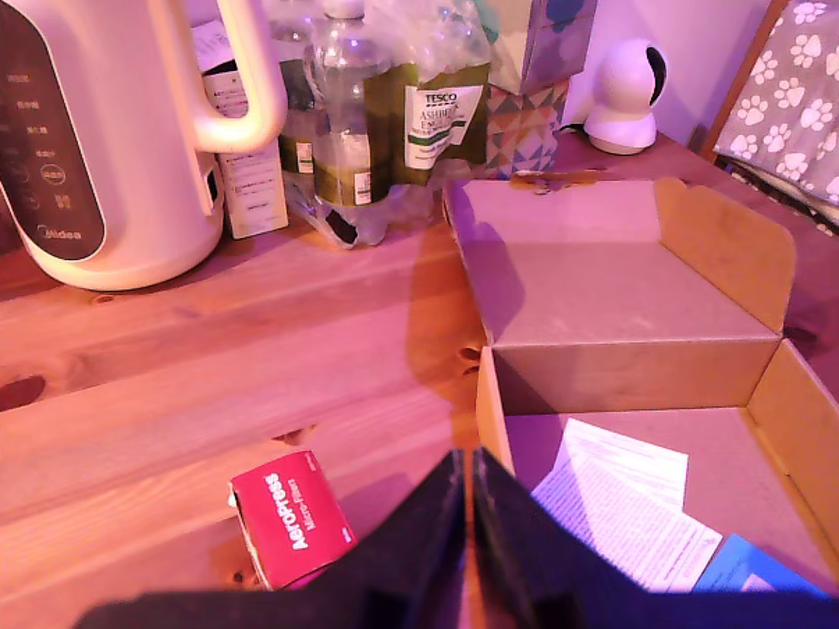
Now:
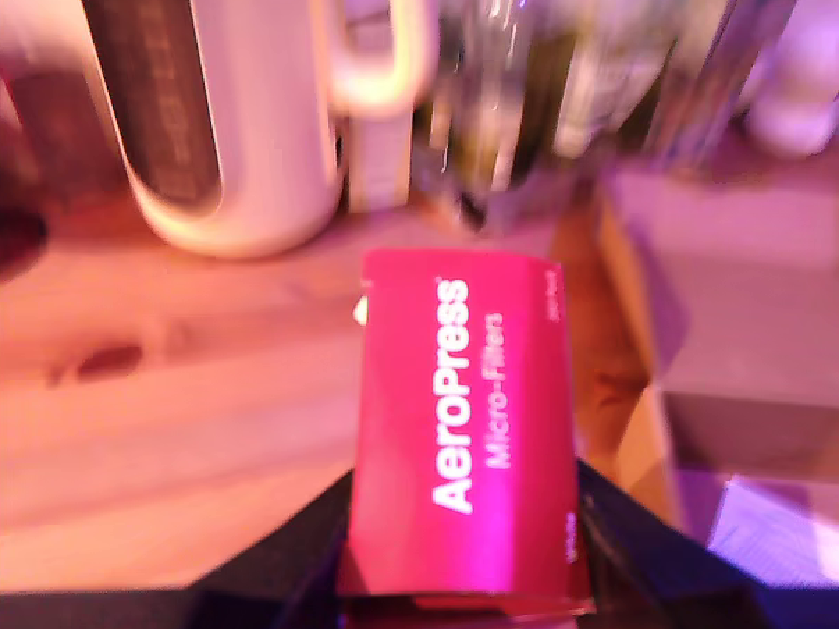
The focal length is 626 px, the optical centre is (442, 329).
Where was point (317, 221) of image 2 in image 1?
[201, 249]
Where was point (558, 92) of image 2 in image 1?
[399, 116]
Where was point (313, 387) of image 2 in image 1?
[208, 392]
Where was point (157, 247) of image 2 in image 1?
[53, 288]
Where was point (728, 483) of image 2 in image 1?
[568, 420]
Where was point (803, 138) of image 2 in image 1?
[632, 136]
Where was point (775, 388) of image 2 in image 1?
[588, 335]
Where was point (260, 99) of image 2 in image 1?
[128, 145]
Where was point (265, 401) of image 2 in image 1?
[163, 410]
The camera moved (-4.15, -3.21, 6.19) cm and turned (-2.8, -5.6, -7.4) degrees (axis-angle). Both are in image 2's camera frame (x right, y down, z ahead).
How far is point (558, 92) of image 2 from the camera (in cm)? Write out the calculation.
Same point in image 1: (399, 116)
Lens distortion: small
Corrected for the turn = (399, 116) rotated by (2.8, 5.6, 7.4) degrees = (490, 81)
Parallax in x = 490 - 558 = -68 px
Pixels from centre = 490 - 442 = 48 px
Depth = (focal length × move right - pixels from centre × move ahead) / parallax = (626 × (-4.15) - 48 × 6.19) / (-68) = (-2597.9 - 297.12) / (-68) = -2895.02 / (-68) = 42.6 cm
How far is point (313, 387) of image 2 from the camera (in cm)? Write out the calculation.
Same point in image 1: (208, 392)
Lens distortion: small
Corrected for the turn = (208, 392) rotated by (2.8, 5.6, 7.4) degrees = (272, 334)
Parallax in y = 334 - 387 = -53 px
Pixels from centre = 334 - 329 = 5 px
Depth = (focal length × move down - pixels from centre × move ahead) / parallax = (626 × (-3.21) - 5 × 6.19) / (-53) = (-2009.46 - 30.95) / (-53) = -2040.41 / (-53) = 38.5 cm
